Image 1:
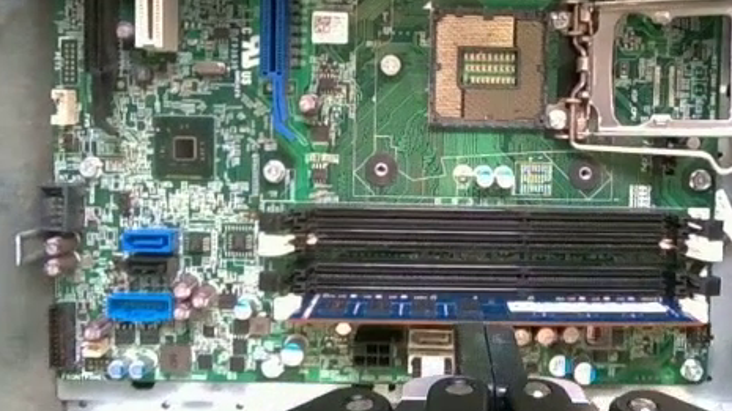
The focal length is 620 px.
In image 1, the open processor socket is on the right.
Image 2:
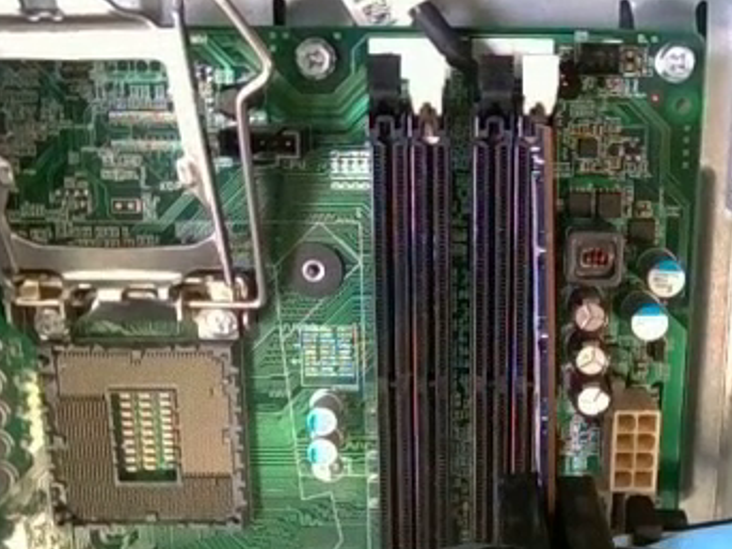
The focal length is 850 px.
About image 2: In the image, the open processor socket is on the left.
